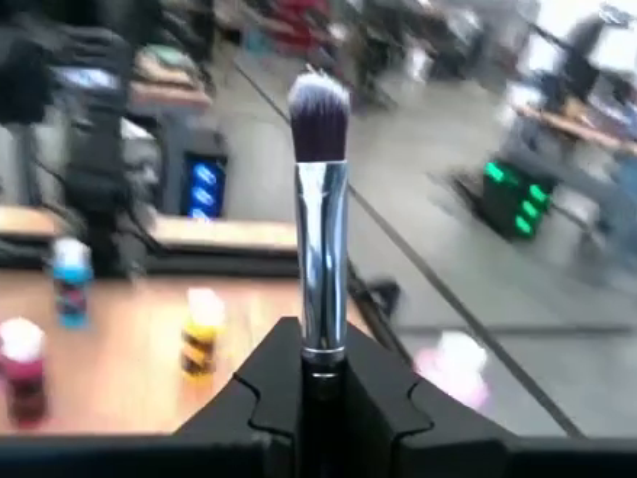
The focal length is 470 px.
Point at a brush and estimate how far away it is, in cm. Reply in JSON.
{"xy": [318, 100], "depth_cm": 7.7}
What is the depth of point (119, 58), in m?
0.340
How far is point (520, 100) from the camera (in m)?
3.570
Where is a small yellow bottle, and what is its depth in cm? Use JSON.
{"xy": [205, 304], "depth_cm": 46.0}
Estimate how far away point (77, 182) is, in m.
0.574
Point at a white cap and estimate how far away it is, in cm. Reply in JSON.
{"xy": [21, 333], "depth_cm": 37.9}
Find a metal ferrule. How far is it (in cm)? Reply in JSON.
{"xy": [321, 180], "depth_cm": 8.1}
